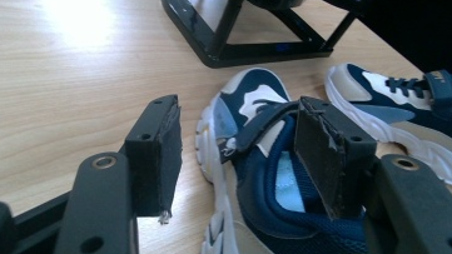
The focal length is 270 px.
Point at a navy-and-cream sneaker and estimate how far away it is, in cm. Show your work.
Pixel: (417, 113)
Opposite edges: (392, 140), (434, 72)
Span in pixels = √((434 - 392)² + (140 - 72)²) = 80 px
Actual span ≈ 9.3 cm
Distance from the camera = focal length × actual span / span in pixels = 270 × 9.3 / 80 = 31.4 cm
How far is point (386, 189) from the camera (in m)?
0.07
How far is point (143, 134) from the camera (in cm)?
7.8
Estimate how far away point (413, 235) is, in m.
0.05
